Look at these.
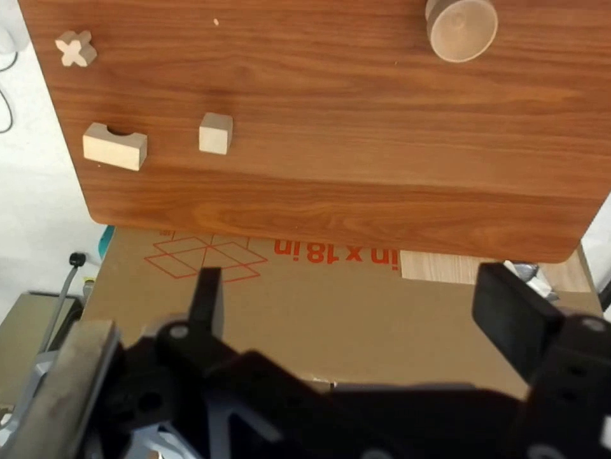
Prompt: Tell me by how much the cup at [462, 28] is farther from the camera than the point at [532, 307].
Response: 22.5 cm

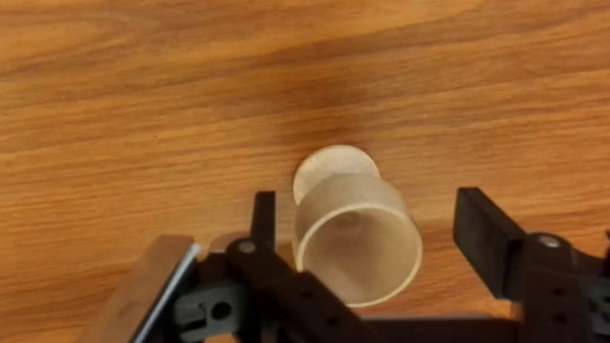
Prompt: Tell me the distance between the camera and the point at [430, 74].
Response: 20.0 cm

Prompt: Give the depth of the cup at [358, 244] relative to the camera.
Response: 18.1 cm

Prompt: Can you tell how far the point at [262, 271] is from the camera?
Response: 10.4 cm

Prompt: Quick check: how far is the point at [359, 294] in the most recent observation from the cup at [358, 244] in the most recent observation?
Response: 1.9 cm

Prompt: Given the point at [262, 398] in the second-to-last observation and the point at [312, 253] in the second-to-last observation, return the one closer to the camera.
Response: The point at [262, 398] in the second-to-last observation

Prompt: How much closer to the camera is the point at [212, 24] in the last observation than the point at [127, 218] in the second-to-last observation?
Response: 42.2 cm

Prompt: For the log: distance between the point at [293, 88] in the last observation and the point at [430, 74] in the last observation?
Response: 6.0 cm

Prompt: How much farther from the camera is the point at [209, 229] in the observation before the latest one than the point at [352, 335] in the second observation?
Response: 52.3 cm

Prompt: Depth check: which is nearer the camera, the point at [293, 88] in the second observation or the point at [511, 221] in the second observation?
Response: The point at [511, 221] in the second observation

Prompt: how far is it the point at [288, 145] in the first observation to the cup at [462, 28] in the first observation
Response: 21.1 cm

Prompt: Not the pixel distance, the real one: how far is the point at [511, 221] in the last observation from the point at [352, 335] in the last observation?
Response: 9.0 cm

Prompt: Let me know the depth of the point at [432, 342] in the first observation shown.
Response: 53.6 cm

